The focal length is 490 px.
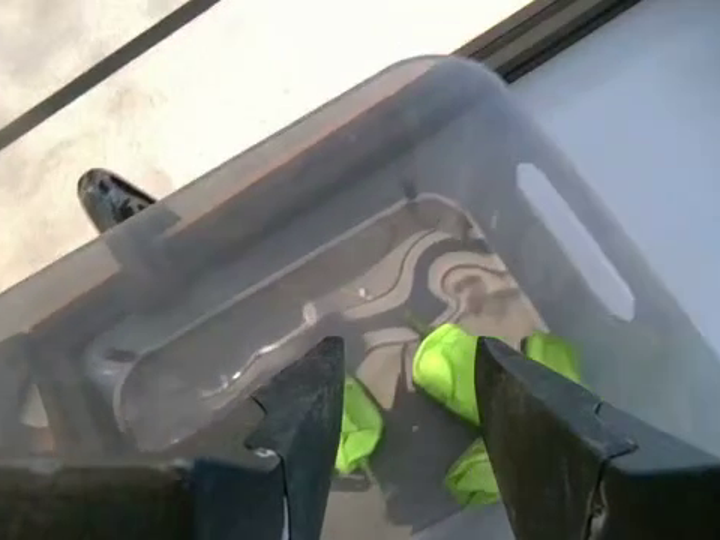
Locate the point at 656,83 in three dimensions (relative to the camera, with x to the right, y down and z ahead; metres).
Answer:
(0.132, -0.083, 0.213)

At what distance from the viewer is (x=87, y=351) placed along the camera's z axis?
211 mm

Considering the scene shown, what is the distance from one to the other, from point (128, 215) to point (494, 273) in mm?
166

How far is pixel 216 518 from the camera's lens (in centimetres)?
3.9

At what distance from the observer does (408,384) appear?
19.7 cm

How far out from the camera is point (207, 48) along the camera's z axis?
4.469 ft

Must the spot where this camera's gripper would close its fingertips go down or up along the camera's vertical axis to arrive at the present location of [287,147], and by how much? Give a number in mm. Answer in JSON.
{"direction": "up", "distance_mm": 56}

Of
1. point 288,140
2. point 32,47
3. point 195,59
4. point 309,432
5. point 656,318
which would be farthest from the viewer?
point 32,47

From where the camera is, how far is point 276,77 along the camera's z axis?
1.27 meters

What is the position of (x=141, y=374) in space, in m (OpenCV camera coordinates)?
(-0.099, 0.047, 0.221)

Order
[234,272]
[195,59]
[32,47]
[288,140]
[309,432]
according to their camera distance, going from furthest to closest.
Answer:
[32,47]
[195,59]
[234,272]
[288,140]
[309,432]

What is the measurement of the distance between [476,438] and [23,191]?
1.58m

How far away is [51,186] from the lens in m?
1.35

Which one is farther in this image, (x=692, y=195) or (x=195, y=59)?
(x=195, y=59)

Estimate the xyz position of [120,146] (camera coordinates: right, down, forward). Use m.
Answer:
(-0.651, -0.337, 1.331)

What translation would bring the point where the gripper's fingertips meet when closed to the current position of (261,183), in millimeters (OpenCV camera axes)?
(-43, -47, 43)

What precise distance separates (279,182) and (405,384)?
9.6 cm

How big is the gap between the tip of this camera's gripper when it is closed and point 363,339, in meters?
0.10

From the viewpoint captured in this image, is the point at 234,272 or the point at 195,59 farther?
the point at 195,59

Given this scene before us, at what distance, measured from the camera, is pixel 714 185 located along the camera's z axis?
196mm

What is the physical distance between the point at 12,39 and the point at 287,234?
188.5 centimetres

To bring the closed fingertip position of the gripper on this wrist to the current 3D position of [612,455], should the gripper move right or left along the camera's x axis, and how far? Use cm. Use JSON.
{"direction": "right", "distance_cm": 1.9}

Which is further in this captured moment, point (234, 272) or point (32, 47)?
point (32, 47)

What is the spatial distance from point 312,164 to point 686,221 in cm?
15.5

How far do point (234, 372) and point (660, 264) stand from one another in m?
0.18

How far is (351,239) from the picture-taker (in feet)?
0.71

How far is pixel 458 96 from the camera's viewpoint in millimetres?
144
